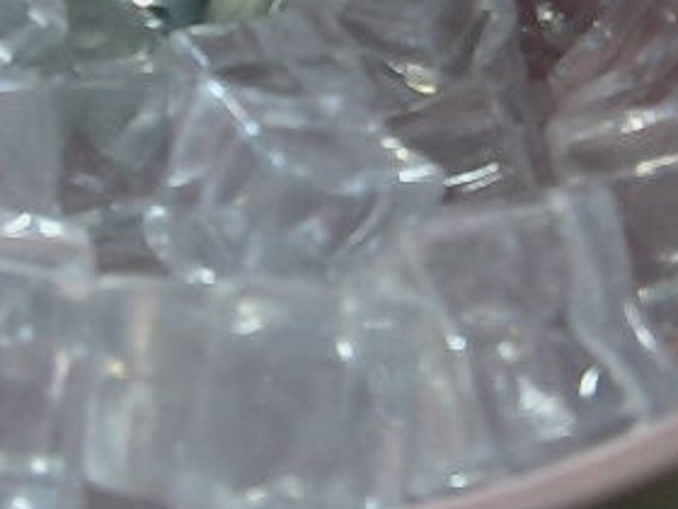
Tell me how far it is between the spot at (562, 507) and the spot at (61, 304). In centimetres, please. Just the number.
5.5
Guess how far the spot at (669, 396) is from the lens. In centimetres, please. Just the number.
11.7
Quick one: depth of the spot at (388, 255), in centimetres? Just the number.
12.5
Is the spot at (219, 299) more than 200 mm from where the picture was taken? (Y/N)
N
